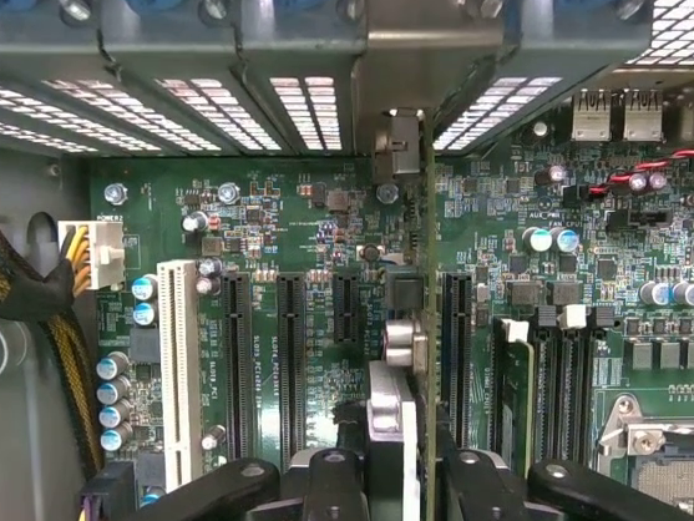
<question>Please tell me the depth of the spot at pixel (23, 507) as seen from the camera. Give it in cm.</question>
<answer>around 15.6 cm</answer>
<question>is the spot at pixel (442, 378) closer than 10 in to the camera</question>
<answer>yes</answer>
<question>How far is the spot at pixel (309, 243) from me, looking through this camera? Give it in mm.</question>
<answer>around 183 mm</answer>
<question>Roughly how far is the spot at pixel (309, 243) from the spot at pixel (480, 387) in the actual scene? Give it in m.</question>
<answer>around 0.085 m</answer>
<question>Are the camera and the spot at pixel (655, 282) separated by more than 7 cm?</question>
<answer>yes</answer>
